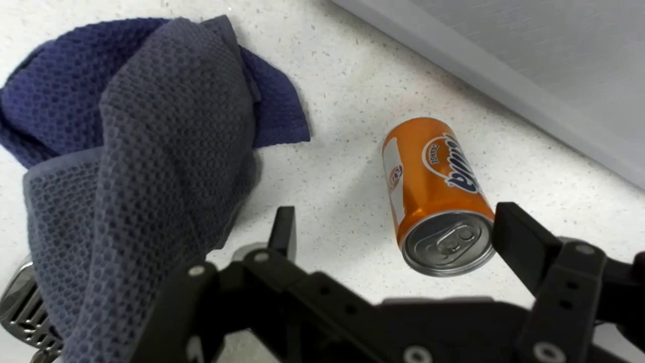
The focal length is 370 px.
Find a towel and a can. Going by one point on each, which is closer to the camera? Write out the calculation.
Towel: pixel (133, 199), depth ≈ 16.8 cm
Can: pixel (442, 212), depth ≈ 19.3 cm
Compare the depths: 16.8 < 19.3
Closer to the camera: towel
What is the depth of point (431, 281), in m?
0.39
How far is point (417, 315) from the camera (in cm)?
8.9
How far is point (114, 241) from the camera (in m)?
0.16
